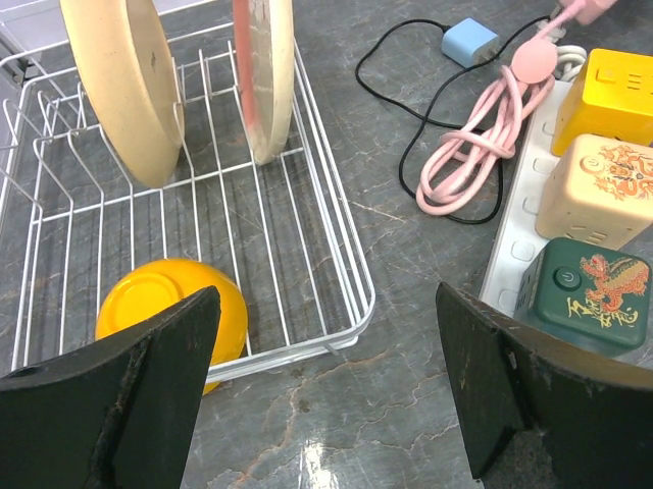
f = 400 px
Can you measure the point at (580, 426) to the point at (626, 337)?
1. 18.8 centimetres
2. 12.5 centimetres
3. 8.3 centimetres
1
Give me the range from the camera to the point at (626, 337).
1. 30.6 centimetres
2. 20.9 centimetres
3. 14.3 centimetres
2
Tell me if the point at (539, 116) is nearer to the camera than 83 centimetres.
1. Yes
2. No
1
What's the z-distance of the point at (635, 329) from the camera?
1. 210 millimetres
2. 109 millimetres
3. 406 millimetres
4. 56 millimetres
1
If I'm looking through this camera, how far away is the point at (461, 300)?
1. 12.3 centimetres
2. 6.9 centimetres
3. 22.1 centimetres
1
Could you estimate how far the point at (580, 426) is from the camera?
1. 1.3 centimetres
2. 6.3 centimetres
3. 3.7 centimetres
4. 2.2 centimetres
2
